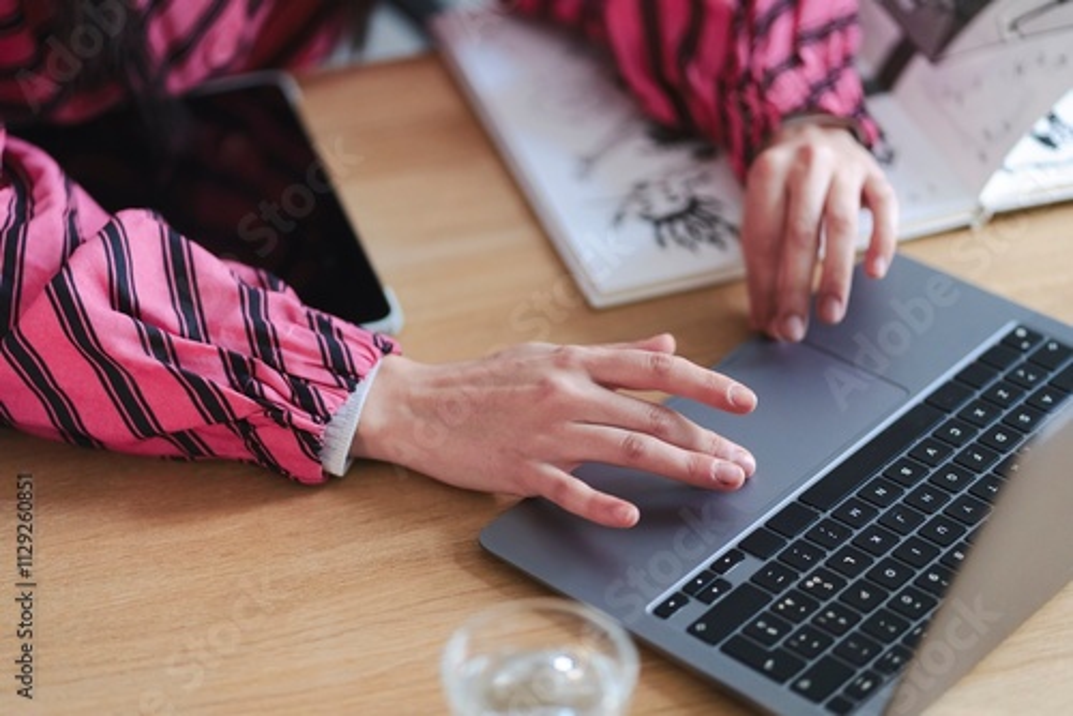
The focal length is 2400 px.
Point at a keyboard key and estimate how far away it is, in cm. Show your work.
Location: (870, 457)
Edge pixels: (810, 504), (934, 408)
Span in the image = sqrt((934 - 810)^2 + (504 - 408)^2) = 157 px
Physical span: about 7.0 cm
Distance from the camera = focal length * physical span / span in the image = 2400 * 7.0 / 157 = 107.0 cm
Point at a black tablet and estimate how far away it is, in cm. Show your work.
Location: (232, 185)
Edge pixels: (13, 129), (400, 318)
Span in the image = sqrt((400 - 13)^2 + (318 - 129)^2) = 431 px
Physical span: about 22.4 cm
Distance from the camera = focal length * physical span / span in the image = 2400 * 22.4 / 431 = 124.7 cm
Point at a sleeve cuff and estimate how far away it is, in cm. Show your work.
Location: (344, 429)
Edge pixels: (327, 472), (378, 363)
Span in the image = sqrt((378 - 327)^2 + (472 - 363)^2) = 120 px
Physical span: about 5.4 cm
Distance from the camera = focal length * physical span / span in the image = 2400 * 5.4 / 120 = 108.0 cm
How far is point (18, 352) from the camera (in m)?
1.07
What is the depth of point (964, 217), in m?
1.24
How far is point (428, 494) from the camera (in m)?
1.08
